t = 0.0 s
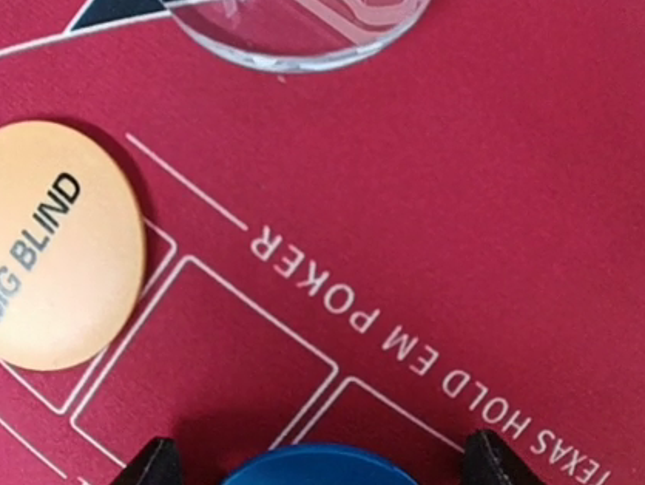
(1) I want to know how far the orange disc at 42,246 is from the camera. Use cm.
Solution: 9.3
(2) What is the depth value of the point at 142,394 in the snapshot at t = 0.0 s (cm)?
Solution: 9.8
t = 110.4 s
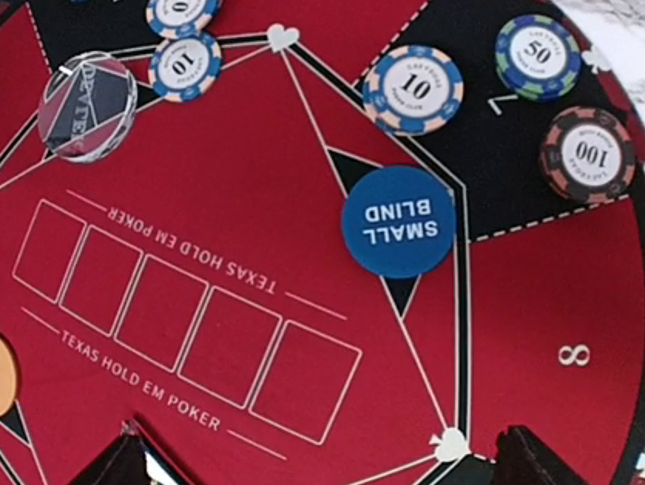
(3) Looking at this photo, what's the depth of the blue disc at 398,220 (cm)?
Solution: 22.4
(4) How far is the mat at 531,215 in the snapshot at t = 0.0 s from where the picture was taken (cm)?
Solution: 9.6
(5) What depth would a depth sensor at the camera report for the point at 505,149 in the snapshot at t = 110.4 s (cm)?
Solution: 22.3
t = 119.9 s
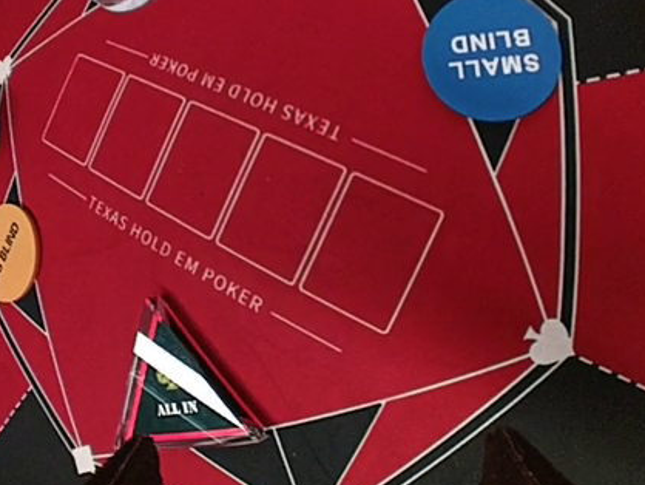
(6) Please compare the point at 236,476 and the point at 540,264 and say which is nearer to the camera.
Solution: point at 540,264
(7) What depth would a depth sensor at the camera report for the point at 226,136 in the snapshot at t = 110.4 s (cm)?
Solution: 24.6
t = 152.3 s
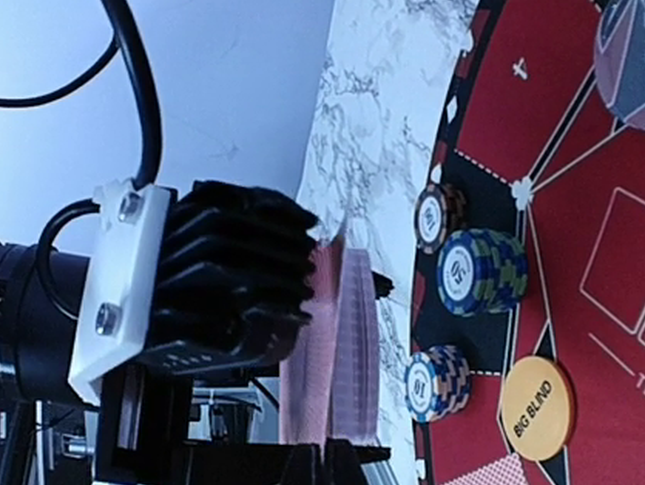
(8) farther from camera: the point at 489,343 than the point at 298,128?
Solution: No.
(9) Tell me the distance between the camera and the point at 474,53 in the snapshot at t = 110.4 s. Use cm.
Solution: 23.1
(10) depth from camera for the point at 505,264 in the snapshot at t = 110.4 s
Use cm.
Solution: 21.8
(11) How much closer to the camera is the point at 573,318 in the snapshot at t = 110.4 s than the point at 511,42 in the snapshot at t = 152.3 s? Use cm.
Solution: 4.2
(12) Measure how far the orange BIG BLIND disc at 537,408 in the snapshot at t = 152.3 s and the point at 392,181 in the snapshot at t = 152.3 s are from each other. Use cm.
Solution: 21.9
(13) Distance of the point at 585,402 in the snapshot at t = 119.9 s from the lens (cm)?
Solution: 15.8
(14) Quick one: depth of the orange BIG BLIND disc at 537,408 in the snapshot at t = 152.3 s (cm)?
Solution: 21.8
